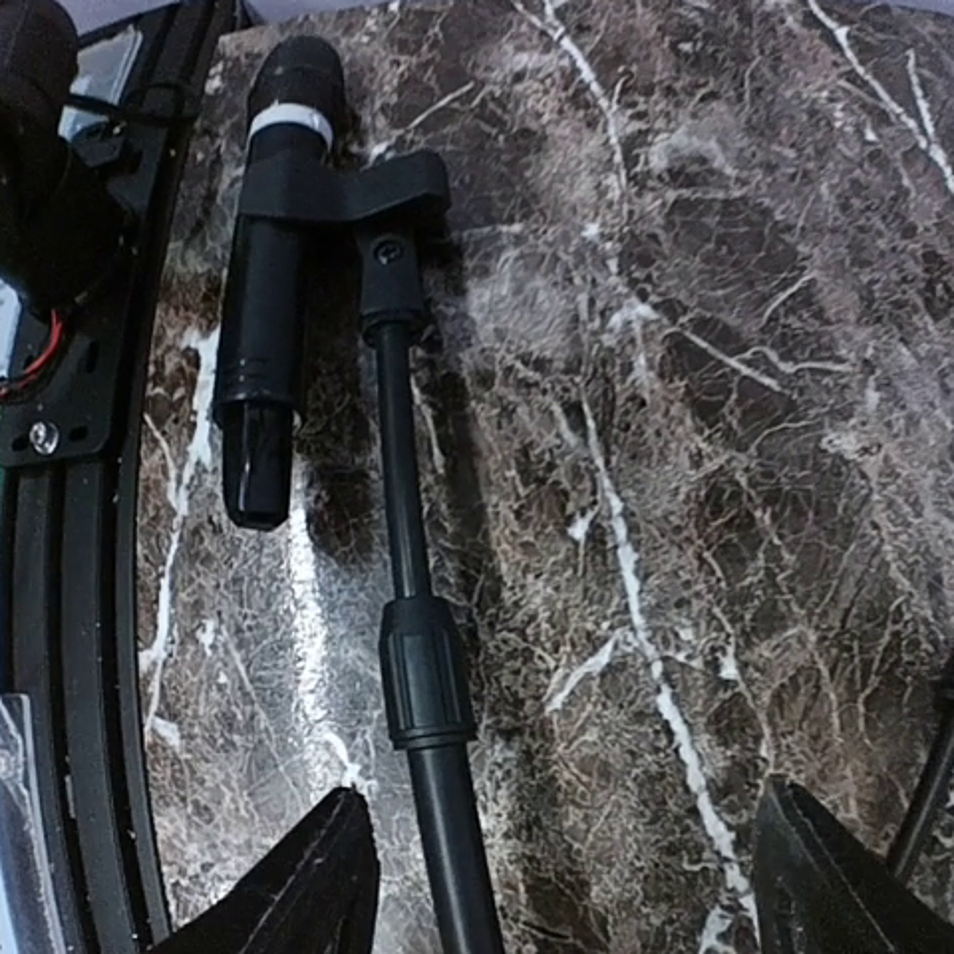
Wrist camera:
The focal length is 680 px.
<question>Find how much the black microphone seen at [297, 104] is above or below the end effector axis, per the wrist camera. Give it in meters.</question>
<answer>Target offset 0.124 m up.</answer>
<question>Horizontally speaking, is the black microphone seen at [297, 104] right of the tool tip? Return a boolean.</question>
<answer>false</answer>
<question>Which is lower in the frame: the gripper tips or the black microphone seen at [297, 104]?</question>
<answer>In the frame, the gripper tips appear lower than the black microphone seen at [297, 104].</answer>
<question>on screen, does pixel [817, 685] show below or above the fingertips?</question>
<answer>Pixel [817, 685] appears above the fingertips in the camera image.</answer>
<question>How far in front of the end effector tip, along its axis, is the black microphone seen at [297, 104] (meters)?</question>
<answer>0.218 m or so.</answer>
